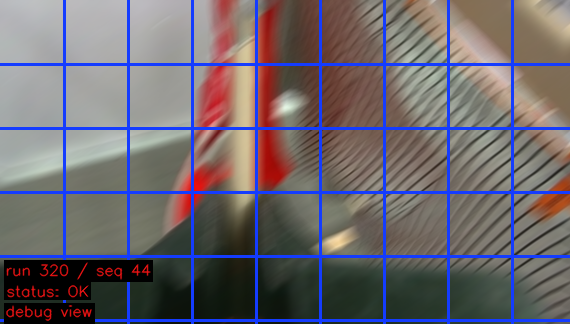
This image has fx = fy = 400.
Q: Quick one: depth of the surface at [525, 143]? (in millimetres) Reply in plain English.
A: From the viewpoint of this photo, the surface at [525, 143] is 181 mm away.
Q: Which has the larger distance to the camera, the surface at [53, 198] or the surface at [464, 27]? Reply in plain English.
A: Of the surface at [53, 198] and the surface at [464, 27], the one sitting further away is the surface at [53, 198].
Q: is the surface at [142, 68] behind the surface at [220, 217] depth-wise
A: yes
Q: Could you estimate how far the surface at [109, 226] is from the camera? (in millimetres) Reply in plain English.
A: The estimated depth of the surface at [109, 226] from the camera is 576 mm.
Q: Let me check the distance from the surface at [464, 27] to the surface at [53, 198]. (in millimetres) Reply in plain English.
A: A straight line from the surface at [464, 27] to the surface at [53, 198] would be 596 mm long.
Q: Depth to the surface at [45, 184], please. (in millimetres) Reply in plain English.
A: Along the camera's viewing axis, the surface at [45, 184] is 584 mm out.
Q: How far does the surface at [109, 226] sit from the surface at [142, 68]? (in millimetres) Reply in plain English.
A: The distance of the surface at [142, 68] from the surface at [109, 226] is about 240 mm.
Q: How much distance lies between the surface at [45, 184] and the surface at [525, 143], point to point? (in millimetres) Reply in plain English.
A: A straight line from the surface at [45, 184] to the surface at [525, 143] would be 625 mm long.
